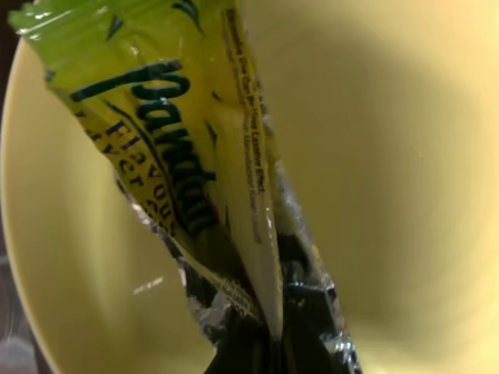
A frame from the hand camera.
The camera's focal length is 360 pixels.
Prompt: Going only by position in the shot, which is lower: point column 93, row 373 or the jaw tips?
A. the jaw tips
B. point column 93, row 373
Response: B.

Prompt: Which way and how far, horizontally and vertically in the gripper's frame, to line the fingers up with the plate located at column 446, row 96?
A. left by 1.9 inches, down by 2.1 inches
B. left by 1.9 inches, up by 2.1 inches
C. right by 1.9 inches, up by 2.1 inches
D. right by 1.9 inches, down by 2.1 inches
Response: C.

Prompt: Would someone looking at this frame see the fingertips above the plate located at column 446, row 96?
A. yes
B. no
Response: B.

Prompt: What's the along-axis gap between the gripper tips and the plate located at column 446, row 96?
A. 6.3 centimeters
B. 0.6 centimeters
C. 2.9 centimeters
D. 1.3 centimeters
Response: C.

